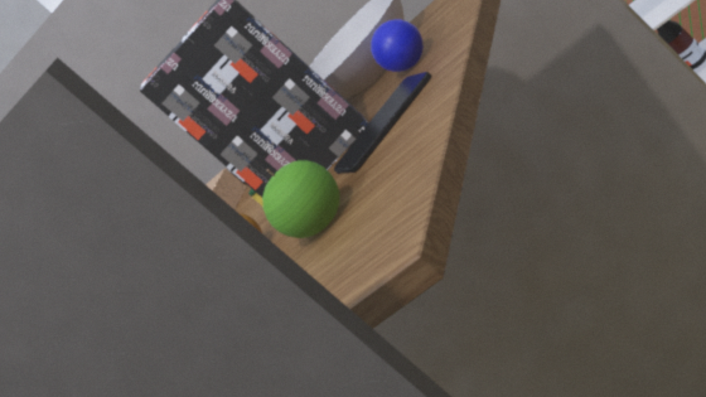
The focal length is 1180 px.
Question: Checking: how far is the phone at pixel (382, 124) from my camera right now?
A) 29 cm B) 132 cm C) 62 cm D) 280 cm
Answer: B)

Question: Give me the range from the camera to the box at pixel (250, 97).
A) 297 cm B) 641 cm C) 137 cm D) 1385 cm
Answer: C)

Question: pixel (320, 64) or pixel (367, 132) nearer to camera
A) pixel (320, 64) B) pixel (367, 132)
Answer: B)

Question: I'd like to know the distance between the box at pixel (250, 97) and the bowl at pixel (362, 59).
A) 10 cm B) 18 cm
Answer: B)

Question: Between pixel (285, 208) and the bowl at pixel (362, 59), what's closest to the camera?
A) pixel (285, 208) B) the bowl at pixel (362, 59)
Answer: A)

